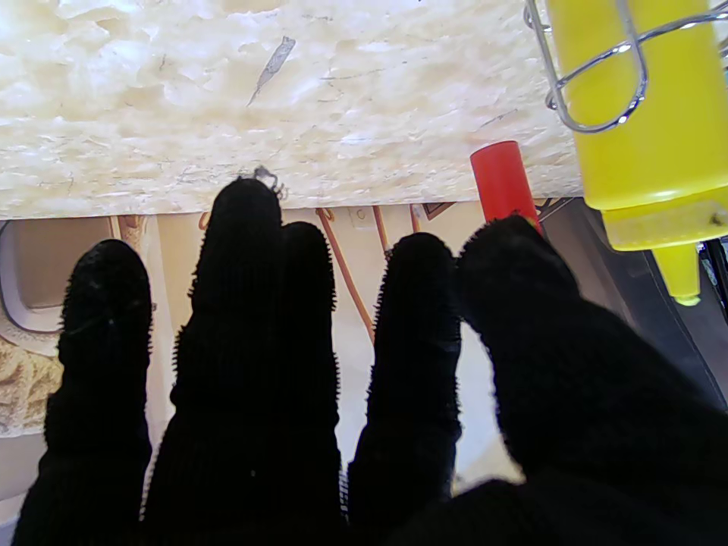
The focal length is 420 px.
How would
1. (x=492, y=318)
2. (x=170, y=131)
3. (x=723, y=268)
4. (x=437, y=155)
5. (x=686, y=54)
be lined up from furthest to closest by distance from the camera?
(x=723, y=268)
(x=437, y=155)
(x=170, y=131)
(x=686, y=54)
(x=492, y=318)

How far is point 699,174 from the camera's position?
151 millimetres

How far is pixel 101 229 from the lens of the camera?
1.251ft

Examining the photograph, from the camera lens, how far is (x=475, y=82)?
0.30m

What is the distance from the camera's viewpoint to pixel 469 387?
2.105 feet

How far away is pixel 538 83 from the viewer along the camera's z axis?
0.33 m

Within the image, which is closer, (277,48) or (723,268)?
(277,48)

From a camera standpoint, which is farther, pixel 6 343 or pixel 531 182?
pixel 531 182

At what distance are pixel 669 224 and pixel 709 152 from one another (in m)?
0.03

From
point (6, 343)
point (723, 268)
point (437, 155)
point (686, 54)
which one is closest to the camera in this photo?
point (686, 54)

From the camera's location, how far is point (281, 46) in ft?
0.69

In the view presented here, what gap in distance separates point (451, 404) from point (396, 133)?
29.1cm

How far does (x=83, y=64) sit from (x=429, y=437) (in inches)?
8.78

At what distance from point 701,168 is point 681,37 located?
1.64 inches

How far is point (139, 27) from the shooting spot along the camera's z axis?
0.17 m

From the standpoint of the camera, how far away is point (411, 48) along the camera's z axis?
0.24m

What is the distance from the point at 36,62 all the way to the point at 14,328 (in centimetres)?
24.3

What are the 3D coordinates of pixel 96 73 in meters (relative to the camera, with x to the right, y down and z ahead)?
(-0.136, -0.102, 0.191)

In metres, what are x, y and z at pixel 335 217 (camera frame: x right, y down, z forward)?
(-0.042, -0.078, 0.576)

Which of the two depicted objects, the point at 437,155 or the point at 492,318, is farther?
the point at 437,155

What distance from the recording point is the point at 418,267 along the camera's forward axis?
110 mm

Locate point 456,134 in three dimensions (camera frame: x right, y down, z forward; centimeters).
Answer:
(8.3, -12.8, 39.8)

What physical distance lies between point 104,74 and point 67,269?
0.768ft
